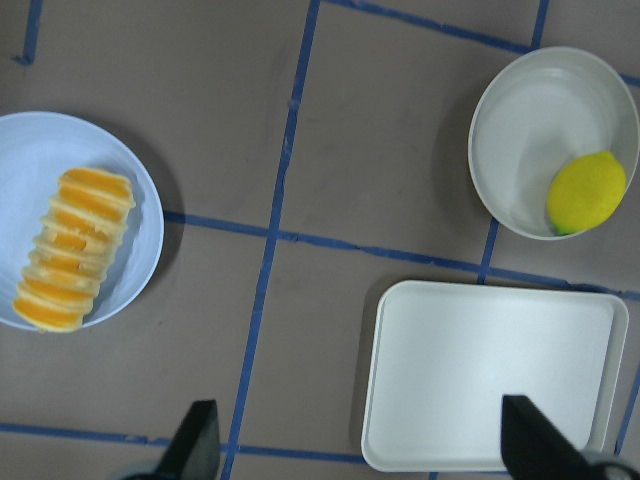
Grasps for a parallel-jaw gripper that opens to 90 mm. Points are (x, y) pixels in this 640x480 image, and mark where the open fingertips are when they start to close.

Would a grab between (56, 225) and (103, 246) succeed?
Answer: No

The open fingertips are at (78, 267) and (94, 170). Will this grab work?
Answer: No

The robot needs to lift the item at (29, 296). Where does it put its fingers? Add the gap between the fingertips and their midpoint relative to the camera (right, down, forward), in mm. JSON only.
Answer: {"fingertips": [[29, 229], [122, 262]], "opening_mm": 83, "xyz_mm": [-221, 6, 418]}

